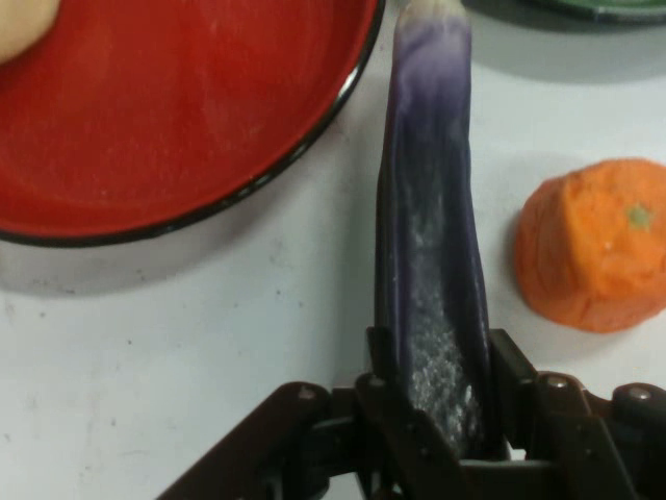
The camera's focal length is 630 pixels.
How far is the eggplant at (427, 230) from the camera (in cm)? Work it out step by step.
Physical size ≈ 3.0 cm
Edges: (377, 235), (475, 227)
Size in pixels = sqrt((475 - 377)^2 + (235 - 227)^2) = 98 px
Depth = focal length * physical size / size in pixels = 630 * 3.0 / 98 = 19.3 cm
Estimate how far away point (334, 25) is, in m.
0.289
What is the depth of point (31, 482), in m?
0.251
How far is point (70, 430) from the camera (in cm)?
25.6
